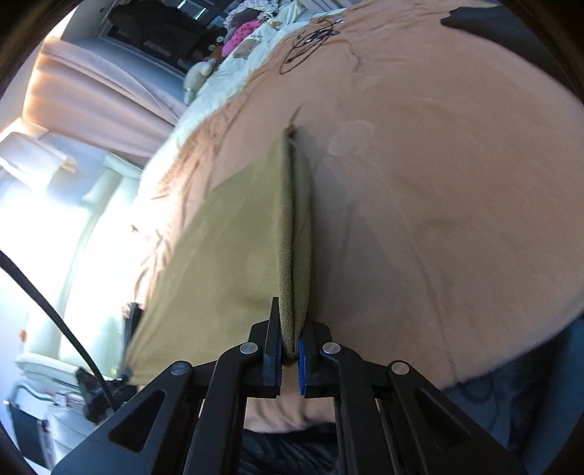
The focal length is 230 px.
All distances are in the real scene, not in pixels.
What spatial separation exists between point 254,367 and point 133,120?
1923 mm

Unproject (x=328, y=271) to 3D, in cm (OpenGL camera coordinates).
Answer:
(3.1, -2.0, -19.1)

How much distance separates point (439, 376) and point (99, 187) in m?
1.932

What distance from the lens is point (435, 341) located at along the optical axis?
12.7 cm

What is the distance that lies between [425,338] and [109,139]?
2.132m

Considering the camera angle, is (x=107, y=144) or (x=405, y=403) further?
(x=107, y=144)

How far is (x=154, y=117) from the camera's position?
1277 millimetres

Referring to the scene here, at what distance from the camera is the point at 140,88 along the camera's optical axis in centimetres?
104.9

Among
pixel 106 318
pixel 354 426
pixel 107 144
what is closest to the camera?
pixel 354 426

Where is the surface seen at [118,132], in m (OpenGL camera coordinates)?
(-1.353, 0.898, -1.251)

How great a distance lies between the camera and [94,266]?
0.956 metres

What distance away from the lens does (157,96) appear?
114.4 cm

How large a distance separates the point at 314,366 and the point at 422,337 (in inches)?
3.93

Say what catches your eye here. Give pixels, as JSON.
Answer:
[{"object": "bedspread", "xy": [438, 183]}, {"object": "white chair", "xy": [88, 238]}, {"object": "black cable", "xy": [55, 311]}]

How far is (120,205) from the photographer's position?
129.6 centimetres

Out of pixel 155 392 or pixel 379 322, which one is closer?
pixel 155 392

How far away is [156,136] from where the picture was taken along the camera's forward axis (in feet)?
4.613

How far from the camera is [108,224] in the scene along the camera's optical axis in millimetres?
1160
